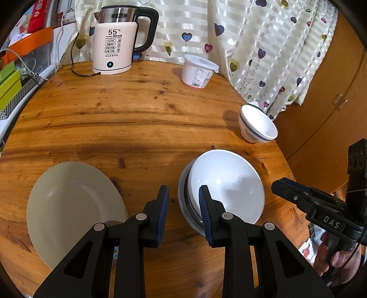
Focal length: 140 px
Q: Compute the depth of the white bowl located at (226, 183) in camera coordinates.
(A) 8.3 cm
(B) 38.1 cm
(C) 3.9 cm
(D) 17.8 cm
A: (D) 17.8 cm
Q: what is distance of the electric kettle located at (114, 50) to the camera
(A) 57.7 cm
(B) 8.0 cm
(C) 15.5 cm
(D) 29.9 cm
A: (D) 29.9 cm
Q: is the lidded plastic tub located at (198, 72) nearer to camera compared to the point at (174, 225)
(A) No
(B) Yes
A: (A) No
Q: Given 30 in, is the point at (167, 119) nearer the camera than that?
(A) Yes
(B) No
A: (A) Yes
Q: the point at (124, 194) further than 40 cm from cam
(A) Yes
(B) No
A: (B) No
